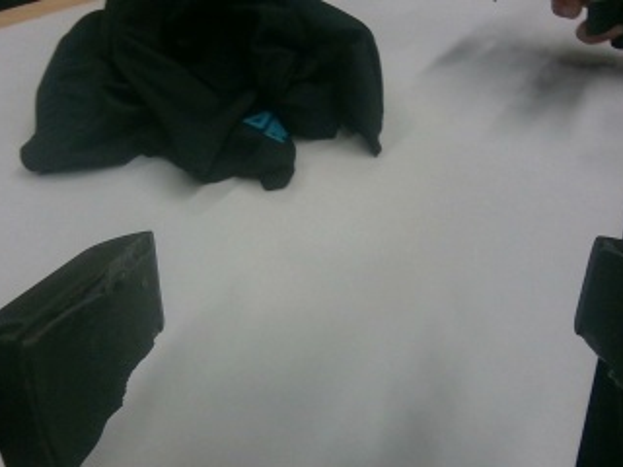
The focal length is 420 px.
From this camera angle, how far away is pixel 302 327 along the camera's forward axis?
184 mm

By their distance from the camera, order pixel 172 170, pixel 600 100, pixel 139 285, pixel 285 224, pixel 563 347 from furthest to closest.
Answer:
pixel 600 100
pixel 172 170
pixel 285 224
pixel 563 347
pixel 139 285

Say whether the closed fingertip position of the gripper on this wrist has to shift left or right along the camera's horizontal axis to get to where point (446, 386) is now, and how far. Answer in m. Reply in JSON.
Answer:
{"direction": "right", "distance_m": 0.040}

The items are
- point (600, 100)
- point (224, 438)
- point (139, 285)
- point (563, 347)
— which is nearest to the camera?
point (139, 285)

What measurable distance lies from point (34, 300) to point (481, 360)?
165 mm

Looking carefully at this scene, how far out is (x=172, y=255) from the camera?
0.21 meters

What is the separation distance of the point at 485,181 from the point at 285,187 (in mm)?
124

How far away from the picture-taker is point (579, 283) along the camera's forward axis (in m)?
0.20

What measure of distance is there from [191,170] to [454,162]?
0.16 meters

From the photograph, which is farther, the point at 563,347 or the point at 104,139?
the point at 104,139

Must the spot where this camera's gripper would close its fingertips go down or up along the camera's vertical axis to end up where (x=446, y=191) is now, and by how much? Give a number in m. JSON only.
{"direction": "up", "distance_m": 0.031}

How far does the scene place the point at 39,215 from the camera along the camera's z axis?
8.80 inches

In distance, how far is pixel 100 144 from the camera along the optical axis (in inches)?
9.60

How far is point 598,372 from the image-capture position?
0.18 m

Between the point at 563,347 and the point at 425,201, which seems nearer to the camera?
the point at 563,347

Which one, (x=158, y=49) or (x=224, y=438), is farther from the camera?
(x=158, y=49)

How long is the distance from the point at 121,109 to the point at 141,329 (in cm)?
19.7

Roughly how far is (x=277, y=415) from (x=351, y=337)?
0.04 m

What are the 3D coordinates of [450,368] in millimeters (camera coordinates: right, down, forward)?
(58, 56, 172)

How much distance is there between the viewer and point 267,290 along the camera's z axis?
0.20m

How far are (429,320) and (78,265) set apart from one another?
15.0 cm

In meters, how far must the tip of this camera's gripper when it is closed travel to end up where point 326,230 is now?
0.11

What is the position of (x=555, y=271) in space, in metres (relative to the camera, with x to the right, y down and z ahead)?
(0.125, 0.019, 0.209)

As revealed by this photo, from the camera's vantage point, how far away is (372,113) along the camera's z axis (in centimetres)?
26.0

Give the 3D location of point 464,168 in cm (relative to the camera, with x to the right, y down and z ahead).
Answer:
(9.8, -4.2, 26.5)

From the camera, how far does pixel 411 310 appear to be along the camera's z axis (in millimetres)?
191

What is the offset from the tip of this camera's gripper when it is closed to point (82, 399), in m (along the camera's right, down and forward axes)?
(-0.050, 0.019, -0.047)
